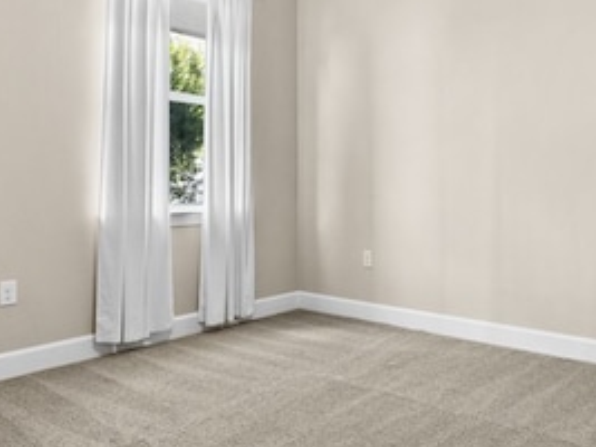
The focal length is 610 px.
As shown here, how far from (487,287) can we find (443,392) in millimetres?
1003

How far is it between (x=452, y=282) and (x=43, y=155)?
2.46 meters

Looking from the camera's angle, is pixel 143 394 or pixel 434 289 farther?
pixel 434 289

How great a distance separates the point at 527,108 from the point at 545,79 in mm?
191

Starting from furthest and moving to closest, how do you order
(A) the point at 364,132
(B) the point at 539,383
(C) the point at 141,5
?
(A) the point at 364,132, (C) the point at 141,5, (B) the point at 539,383

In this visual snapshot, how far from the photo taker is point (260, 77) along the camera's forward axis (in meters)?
4.44

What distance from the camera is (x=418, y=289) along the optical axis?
402cm

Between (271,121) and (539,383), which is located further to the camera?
(271,121)

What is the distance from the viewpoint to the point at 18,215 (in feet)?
10.8

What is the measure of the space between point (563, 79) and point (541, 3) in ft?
1.53

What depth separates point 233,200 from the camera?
13.8 feet

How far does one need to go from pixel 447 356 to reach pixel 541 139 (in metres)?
1.34

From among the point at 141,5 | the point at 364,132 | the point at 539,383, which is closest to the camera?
the point at 539,383

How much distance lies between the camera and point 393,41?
4049 mm

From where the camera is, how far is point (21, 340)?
10.9 feet

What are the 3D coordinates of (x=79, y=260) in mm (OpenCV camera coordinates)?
(-1166, 187, 3523)

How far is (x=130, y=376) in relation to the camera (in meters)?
3.24

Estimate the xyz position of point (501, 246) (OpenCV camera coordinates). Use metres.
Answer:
(1.23, 0.13, 3.56)

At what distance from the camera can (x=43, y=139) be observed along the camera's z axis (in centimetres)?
335

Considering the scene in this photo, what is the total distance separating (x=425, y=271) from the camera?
398 cm

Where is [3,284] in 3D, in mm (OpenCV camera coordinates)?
(-1430, 290, 3245)

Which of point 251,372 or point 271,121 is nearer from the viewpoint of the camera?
point 251,372

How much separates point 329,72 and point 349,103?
0.31 metres
